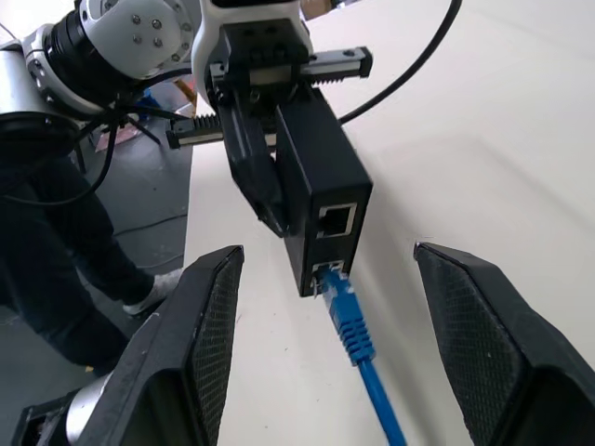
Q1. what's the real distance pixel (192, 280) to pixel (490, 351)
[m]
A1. 0.06 m.

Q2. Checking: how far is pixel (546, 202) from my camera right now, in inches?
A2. 9 in.

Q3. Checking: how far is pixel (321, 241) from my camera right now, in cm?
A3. 12 cm.

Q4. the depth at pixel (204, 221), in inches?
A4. 13 in.

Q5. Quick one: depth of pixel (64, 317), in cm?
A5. 84 cm.

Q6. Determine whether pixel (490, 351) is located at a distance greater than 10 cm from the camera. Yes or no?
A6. No.

